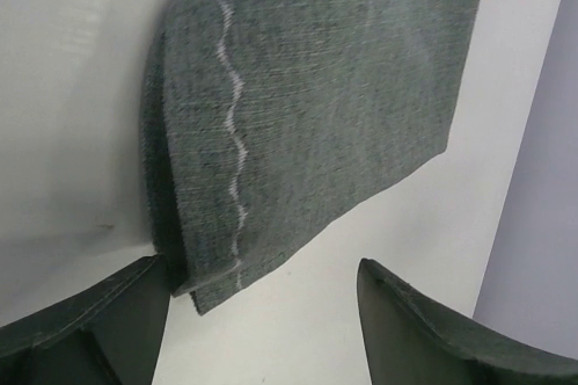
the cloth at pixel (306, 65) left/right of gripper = right
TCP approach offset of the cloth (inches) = 2.3
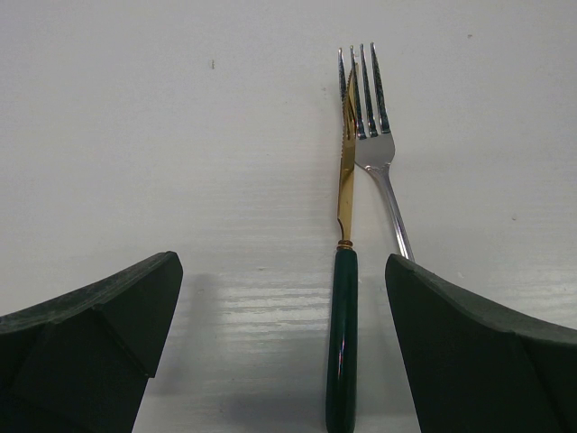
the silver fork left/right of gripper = right
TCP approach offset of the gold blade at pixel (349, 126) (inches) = 3.4
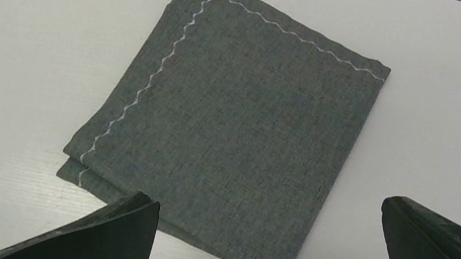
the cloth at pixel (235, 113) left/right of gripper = left
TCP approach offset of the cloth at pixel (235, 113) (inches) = 8.6
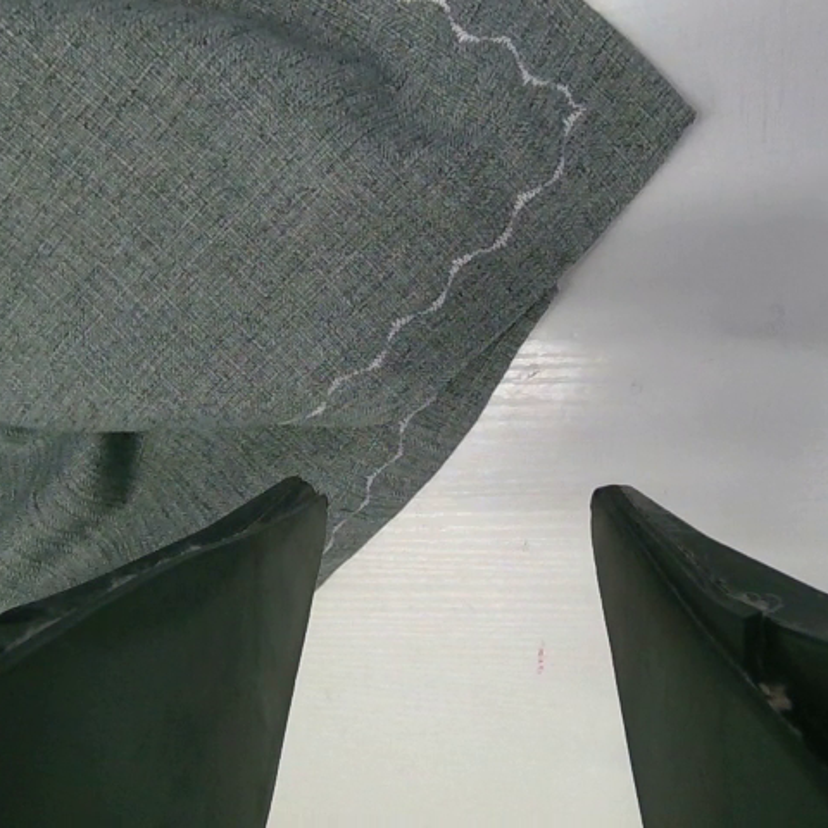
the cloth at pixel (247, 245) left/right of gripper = left
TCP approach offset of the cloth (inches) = 2.5
